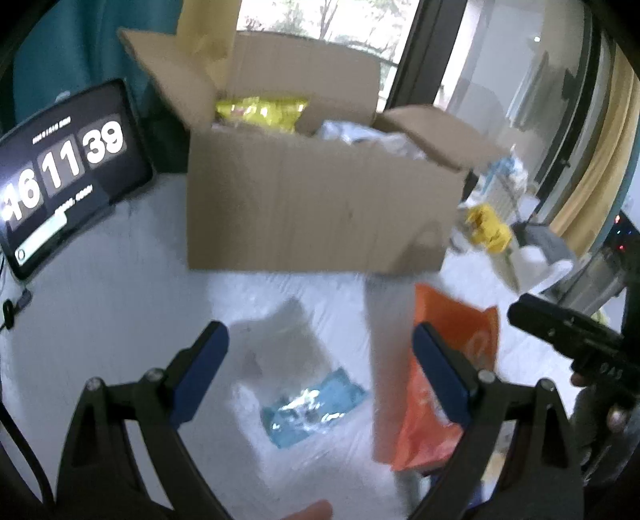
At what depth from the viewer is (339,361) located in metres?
0.185

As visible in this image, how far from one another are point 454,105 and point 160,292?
92.04 inches

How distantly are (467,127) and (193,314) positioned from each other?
0.434 m

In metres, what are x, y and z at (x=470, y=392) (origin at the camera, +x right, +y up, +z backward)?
(0.051, -0.045, -0.061)

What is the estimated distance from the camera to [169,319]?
0.170m

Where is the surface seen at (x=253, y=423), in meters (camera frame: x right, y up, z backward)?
(-0.044, -0.113, -0.135)

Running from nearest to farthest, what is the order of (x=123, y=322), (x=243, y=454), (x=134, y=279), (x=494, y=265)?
(x=243, y=454) → (x=123, y=322) → (x=134, y=279) → (x=494, y=265)

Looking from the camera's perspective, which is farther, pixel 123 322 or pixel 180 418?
pixel 123 322

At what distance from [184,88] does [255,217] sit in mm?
137

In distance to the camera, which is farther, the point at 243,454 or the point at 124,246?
the point at 124,246

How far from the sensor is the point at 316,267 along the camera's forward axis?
0.209 m

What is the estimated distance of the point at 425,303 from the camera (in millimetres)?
188

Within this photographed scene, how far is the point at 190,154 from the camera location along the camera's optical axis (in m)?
0.137

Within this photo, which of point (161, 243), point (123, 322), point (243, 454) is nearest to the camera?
point (243, 454)

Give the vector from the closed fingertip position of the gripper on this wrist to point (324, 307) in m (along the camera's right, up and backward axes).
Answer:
(0.006, -0.009, -0.090)

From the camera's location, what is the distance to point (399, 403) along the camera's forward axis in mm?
166

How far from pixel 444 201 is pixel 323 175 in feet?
0.431

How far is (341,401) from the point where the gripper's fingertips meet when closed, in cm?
6.7

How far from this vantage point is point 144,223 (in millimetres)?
232

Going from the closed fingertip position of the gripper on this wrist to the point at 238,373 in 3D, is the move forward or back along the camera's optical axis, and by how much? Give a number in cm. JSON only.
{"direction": "forward", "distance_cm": 2.9}

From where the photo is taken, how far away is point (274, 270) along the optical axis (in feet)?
0.650

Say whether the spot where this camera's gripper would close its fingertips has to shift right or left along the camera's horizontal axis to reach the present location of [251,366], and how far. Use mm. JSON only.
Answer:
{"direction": "left", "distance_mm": 49}

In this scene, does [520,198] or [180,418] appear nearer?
[180,418]

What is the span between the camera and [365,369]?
18.4 cm

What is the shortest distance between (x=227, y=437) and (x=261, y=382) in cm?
5.0

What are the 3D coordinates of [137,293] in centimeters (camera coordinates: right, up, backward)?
(-16.2, -3.2, -17.4)

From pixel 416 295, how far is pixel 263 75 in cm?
36.7
